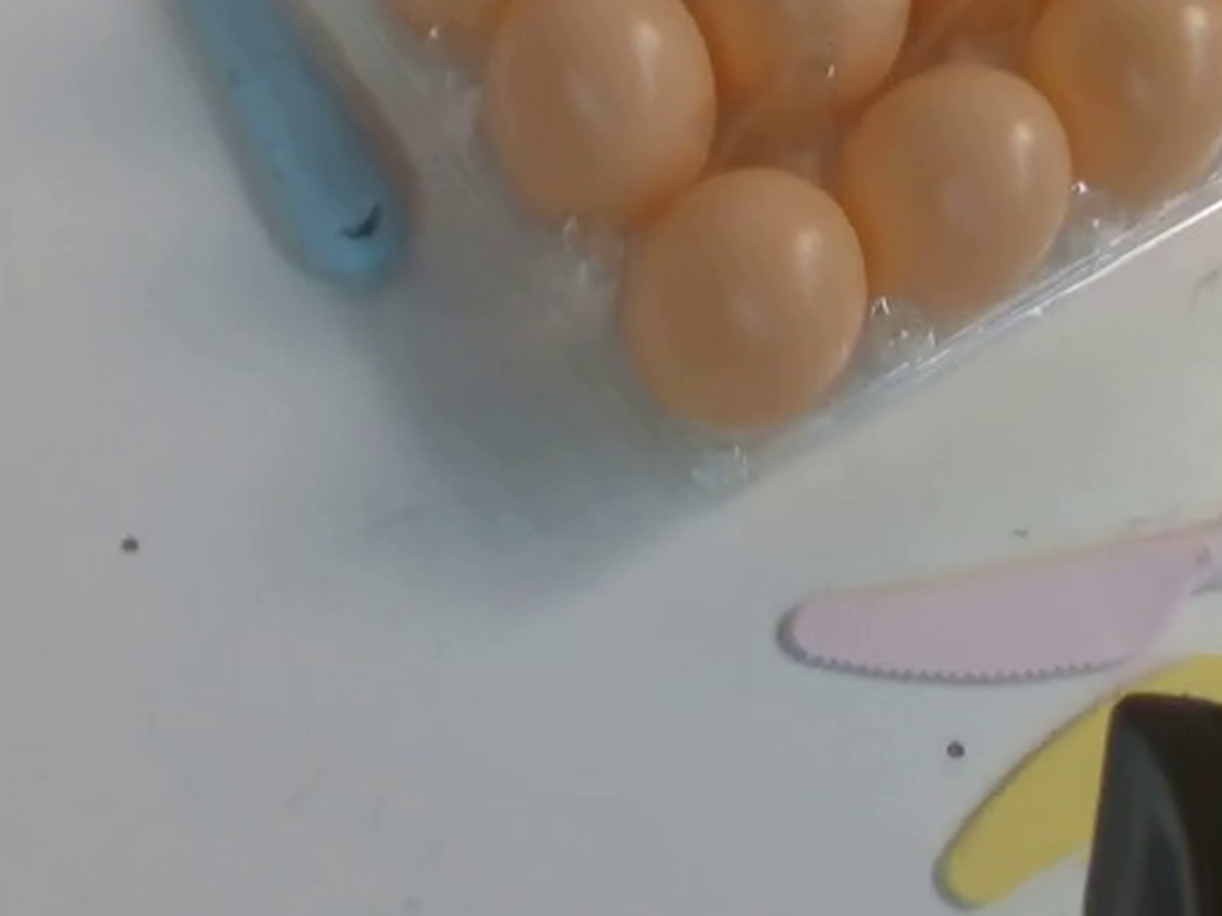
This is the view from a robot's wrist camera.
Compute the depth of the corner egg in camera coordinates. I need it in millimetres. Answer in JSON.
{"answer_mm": 283}

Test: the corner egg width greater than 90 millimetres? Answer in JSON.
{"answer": false}

